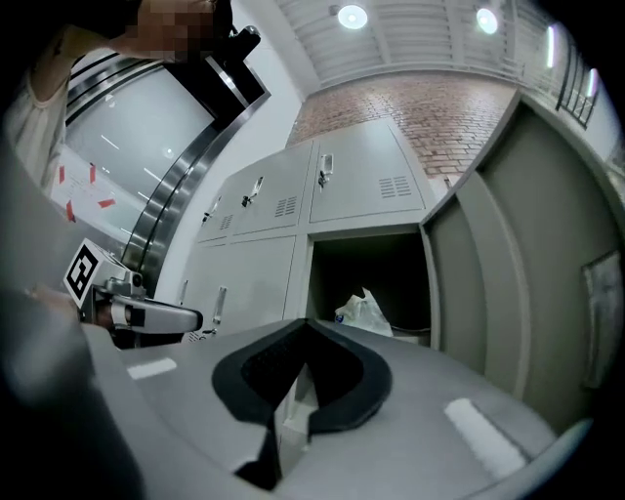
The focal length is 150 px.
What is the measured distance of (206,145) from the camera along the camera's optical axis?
0.758 metres

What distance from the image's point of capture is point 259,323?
30.0 cm

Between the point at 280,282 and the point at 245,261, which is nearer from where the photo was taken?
the point at 280,282

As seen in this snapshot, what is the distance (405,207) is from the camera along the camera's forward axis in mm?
273

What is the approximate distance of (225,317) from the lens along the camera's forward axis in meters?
0.344

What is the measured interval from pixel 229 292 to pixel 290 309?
0.690 feet

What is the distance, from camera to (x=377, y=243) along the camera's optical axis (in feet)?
1.125

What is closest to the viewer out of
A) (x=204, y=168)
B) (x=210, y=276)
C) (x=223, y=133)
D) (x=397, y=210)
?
(x=397, y=210)

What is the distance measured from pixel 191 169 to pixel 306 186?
0.696m

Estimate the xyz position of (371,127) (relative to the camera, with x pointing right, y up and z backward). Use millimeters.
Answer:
(213, 438, -425)

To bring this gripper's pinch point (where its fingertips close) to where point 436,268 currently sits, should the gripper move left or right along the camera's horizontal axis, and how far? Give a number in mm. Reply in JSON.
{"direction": "right", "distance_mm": 217}

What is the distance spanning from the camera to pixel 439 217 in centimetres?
20.5

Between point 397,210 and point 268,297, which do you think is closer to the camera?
point 397,210

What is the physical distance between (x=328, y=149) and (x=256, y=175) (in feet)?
1.091

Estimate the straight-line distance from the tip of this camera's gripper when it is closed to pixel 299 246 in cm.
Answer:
24.5

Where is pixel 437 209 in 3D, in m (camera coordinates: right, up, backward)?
(0.215, 0.067, -0.207)

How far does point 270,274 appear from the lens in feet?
1.127

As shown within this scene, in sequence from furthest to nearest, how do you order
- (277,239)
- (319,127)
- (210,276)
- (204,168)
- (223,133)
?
(319,127) → (223,133) → (204,168) → (210,276) → (277,239)

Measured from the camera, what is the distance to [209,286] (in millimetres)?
422

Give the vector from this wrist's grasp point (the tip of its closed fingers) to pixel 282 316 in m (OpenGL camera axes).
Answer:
(-0.055, -0.089, -0.179)

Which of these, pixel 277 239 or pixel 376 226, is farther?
pixel 277 239

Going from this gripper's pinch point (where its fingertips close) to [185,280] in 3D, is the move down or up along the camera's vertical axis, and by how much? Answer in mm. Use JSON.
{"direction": "down", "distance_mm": 87}

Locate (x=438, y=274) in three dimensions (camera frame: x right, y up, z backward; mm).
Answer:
(210, -45, -200)

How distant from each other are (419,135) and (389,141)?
945mm

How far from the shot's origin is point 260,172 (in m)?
0.586

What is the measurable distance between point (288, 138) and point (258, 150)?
27.79 inches

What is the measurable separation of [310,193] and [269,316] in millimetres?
332
